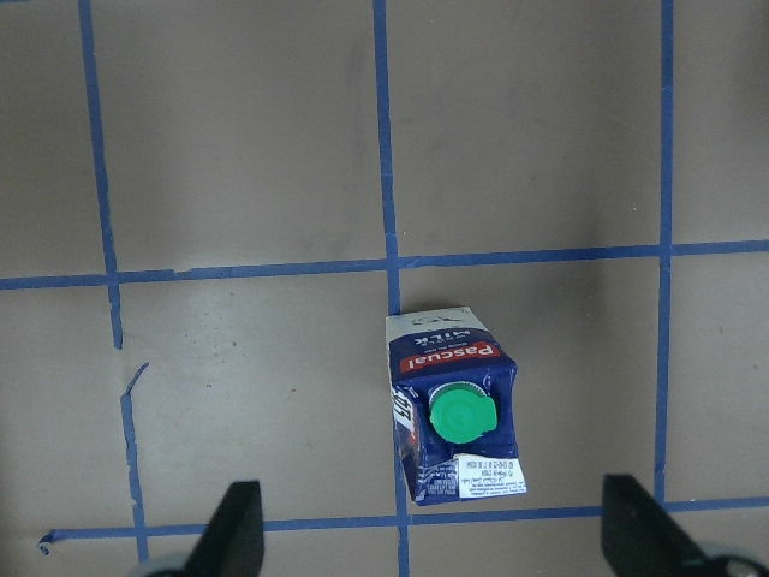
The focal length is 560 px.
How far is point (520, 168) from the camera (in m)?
0.47
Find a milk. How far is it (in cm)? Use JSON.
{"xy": [455, 410], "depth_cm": 30.0}
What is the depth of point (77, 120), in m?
0.47
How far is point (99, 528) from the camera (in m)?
0.52
